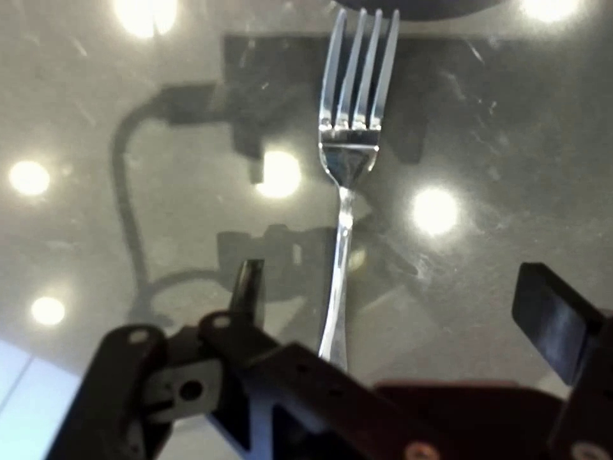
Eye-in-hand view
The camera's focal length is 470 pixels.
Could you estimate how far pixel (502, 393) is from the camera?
It's 0.094m away.
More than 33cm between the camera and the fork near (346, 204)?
No.
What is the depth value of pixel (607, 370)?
Looks like 0.092m.
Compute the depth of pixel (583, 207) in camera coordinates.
It's roughly 0.220m from the lens.
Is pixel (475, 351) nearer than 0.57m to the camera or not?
Yes.
